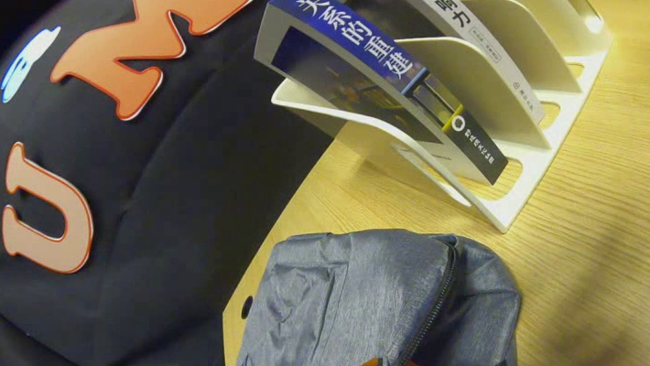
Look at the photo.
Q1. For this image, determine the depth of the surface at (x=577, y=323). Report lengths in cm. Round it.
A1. 11 centimeters.

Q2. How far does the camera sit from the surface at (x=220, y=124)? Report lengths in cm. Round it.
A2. 58 centimeters.

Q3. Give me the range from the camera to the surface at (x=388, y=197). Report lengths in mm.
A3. 381 millimeters.

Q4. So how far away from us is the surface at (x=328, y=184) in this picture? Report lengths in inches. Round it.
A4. 22 inches.

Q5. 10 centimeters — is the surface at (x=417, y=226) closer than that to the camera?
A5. No.

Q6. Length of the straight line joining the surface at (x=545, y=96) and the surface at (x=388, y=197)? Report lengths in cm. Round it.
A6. 25 centimeters.

